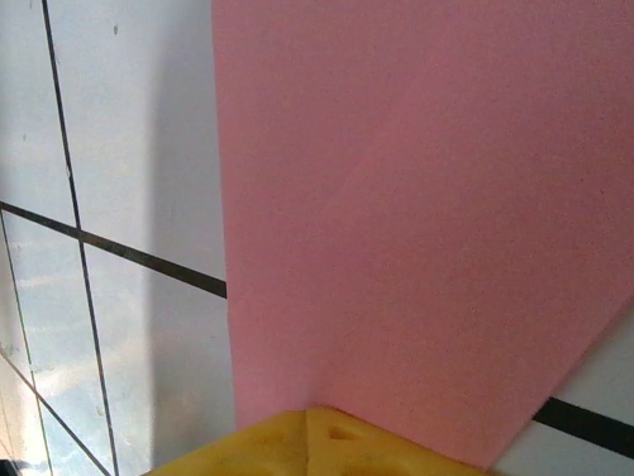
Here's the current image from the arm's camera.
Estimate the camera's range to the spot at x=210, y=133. 3.9 inches.
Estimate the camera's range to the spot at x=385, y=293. 3.0 inches.
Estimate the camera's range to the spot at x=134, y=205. 5.1 inches.
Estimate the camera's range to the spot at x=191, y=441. 5.2 inches.
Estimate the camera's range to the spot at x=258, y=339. 4.0 inches.
